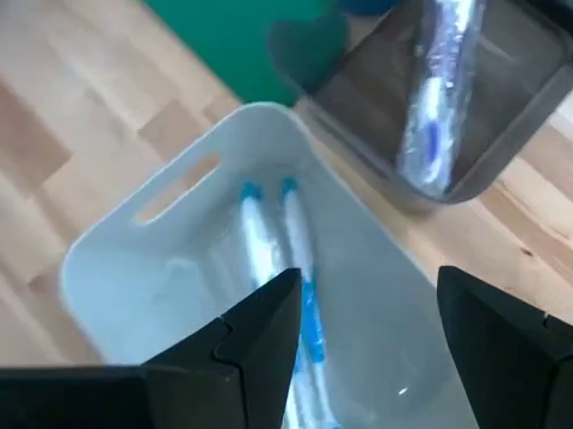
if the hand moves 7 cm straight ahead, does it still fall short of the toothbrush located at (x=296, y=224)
yes
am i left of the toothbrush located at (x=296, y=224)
no
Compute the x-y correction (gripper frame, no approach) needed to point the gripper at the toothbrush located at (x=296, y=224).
3.8 cm to the left, then 3.6 cm down
